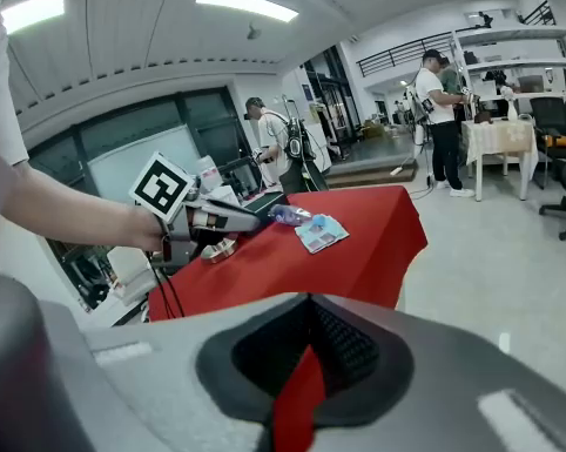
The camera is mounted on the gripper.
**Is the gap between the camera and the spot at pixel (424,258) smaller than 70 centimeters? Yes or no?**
no

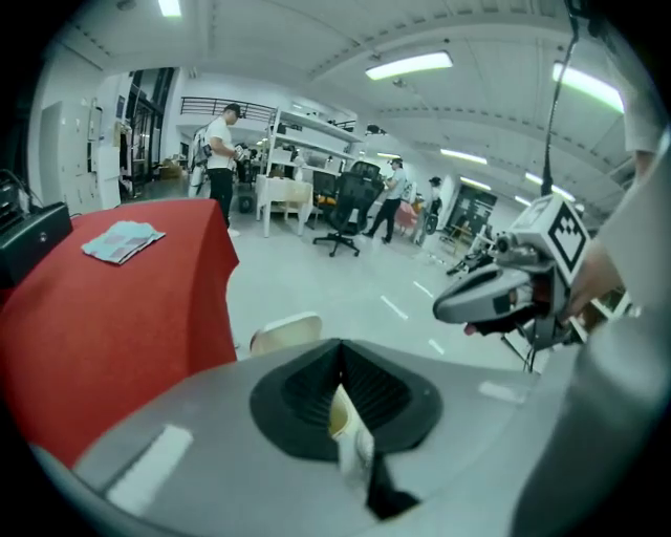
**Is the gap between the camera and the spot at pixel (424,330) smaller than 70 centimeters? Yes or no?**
no

